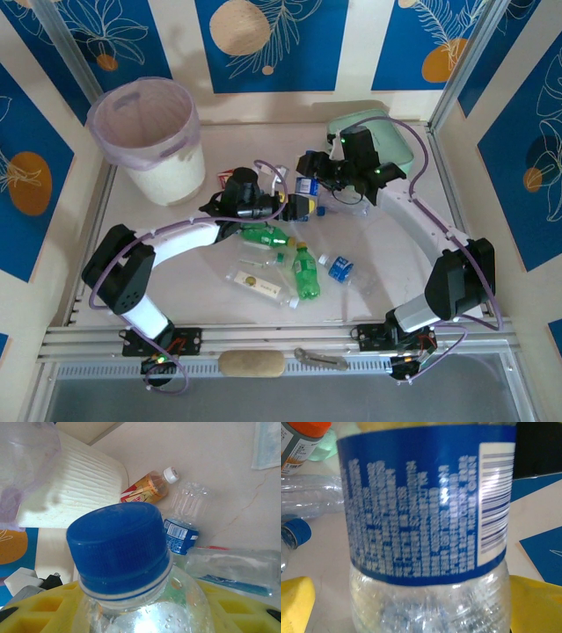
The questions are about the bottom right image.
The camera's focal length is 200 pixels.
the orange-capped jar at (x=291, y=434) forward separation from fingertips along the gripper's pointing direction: 15.8 cm
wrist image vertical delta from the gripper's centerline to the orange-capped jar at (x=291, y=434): 5.8 cm up
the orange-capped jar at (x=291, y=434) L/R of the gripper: left
